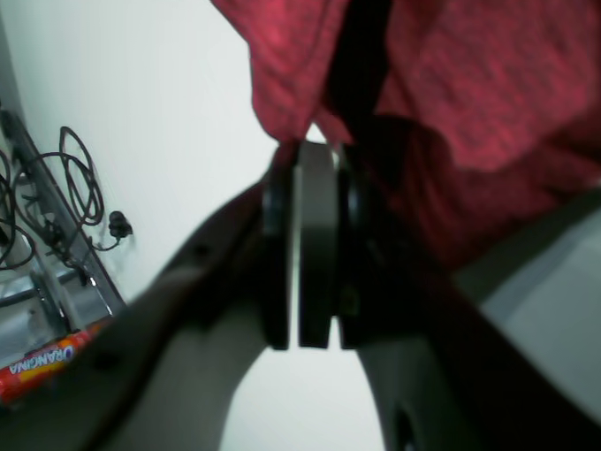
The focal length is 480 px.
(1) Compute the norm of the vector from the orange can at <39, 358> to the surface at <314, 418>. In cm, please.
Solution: Roughly 63.0 cm
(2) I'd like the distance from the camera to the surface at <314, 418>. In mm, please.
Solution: Roughly 254 mm
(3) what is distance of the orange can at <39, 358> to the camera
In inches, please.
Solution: Roughly 28.8 in
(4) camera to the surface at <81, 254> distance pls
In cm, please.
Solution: Roughly 54.9 cm
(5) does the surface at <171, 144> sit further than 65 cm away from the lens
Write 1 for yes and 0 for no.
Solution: 0
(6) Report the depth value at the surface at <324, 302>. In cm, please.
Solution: Roughly 9.7 cm
